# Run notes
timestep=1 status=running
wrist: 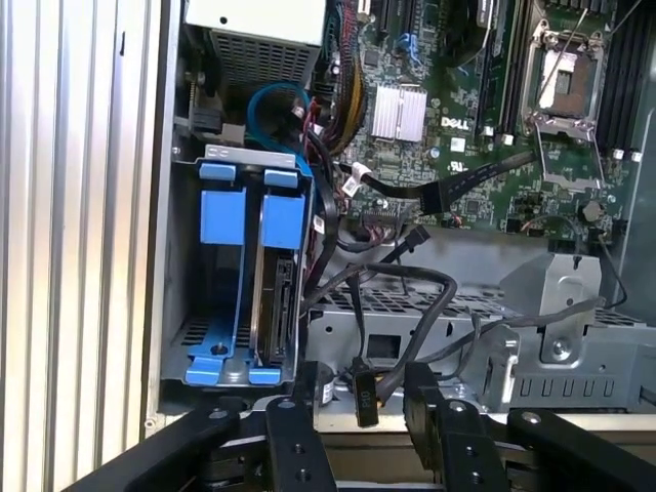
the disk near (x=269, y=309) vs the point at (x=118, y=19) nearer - The disk near (x=269, y=309)
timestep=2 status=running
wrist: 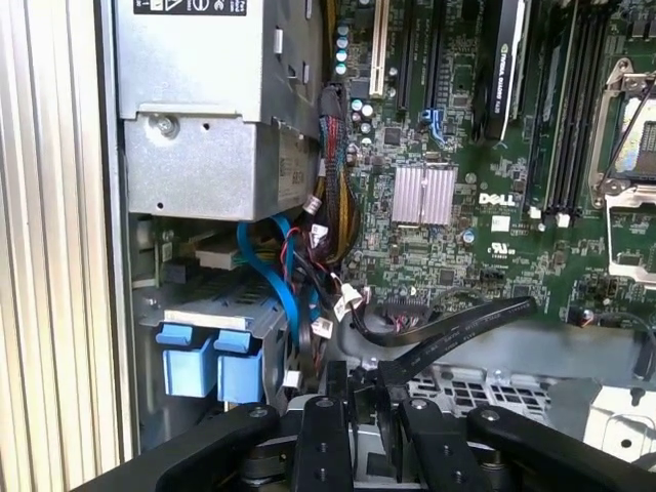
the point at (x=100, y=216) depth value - 0.185 m
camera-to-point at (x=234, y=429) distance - 0.099 m
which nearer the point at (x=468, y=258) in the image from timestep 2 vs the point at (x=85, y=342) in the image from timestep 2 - The point at (x=85, y=342) in the image from timestep 2
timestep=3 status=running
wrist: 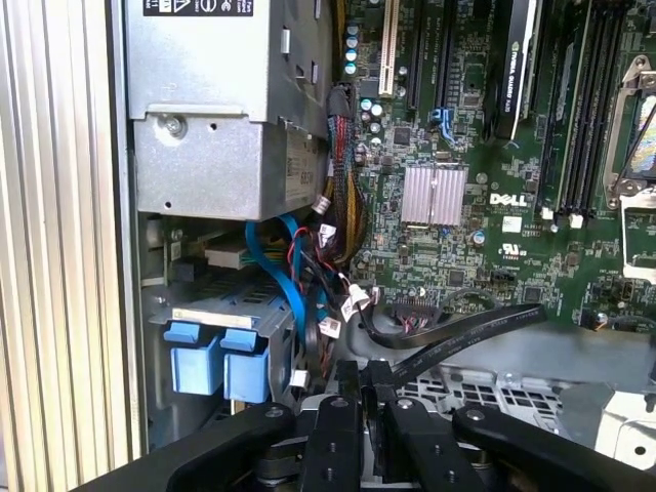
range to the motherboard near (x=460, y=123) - 0.292 m
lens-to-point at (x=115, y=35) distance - 0.174 m
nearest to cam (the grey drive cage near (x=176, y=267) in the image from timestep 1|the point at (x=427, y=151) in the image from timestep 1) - The grey drive cage near (x=176, y=267) in the image from timestep 1
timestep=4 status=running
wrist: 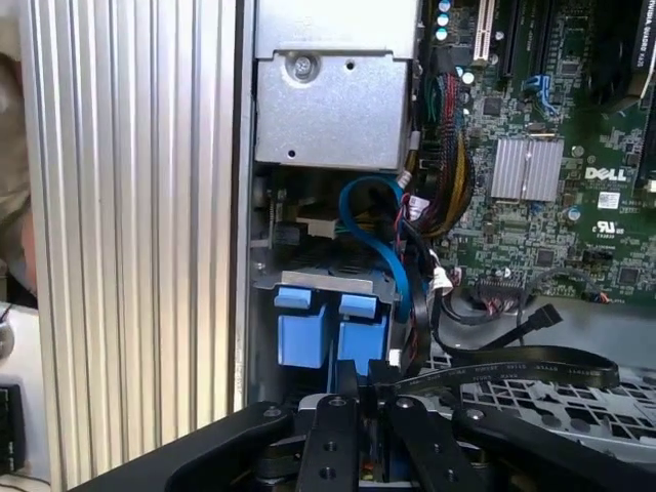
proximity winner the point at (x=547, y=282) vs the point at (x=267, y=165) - The point at (x=267, y=165)
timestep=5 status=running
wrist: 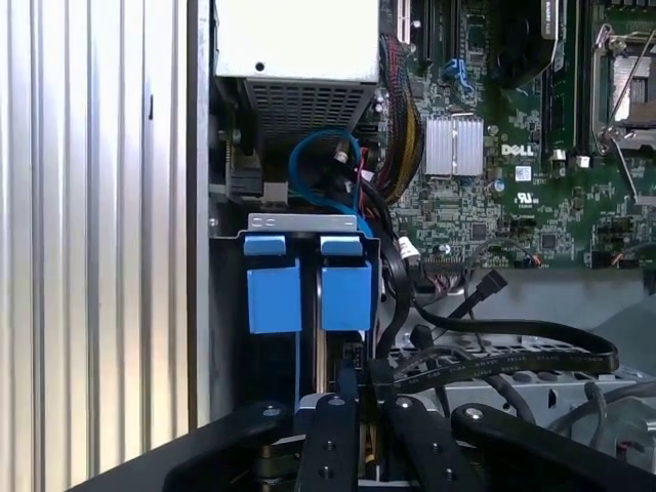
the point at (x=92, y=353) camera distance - 0.305 m
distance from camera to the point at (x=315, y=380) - 0.175 m
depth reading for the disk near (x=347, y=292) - 0.165 m
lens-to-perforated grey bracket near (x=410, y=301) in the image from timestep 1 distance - 0.328 m
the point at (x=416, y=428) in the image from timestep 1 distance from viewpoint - 0.121 m
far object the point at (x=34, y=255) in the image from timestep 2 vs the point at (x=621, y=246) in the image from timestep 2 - The point at (x=621, y=246) in the image from timestep 2
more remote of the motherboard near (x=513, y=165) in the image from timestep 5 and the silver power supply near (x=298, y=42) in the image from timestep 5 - The motherboard
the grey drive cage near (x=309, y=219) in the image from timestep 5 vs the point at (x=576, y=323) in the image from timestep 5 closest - The grey drive cage near (x=309, y=219) in the image from timestep 5
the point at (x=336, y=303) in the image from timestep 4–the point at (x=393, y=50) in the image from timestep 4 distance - 0.119 m
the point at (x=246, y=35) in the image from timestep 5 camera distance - 0.150 m
